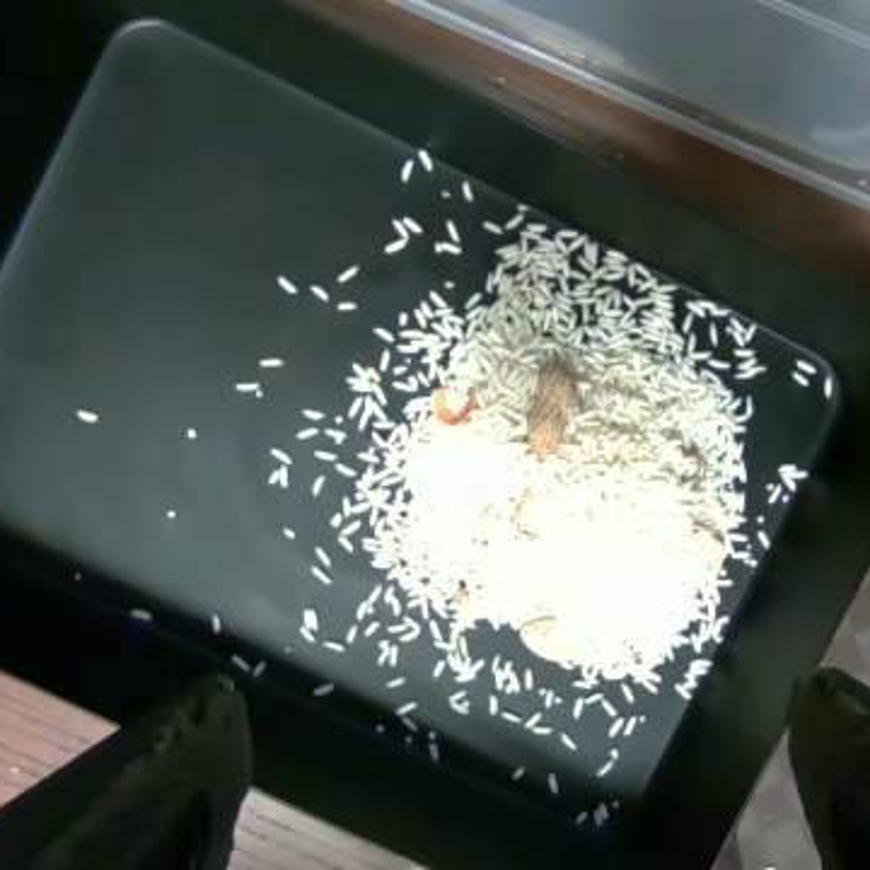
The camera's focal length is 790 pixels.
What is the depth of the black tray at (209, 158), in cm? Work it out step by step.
Real span ≈ 17.5 cm
Edge pixels: (241, 656), (500, 116)
Span in the image = √((500 - 241)² + (656 - 116)²) = 599 px
Depth = focal length · real span / span in the image = 790 · 17.5 / 599 = 23.1 cm
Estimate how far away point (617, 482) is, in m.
0.240
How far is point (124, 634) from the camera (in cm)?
23.8
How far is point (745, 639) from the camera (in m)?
0.242
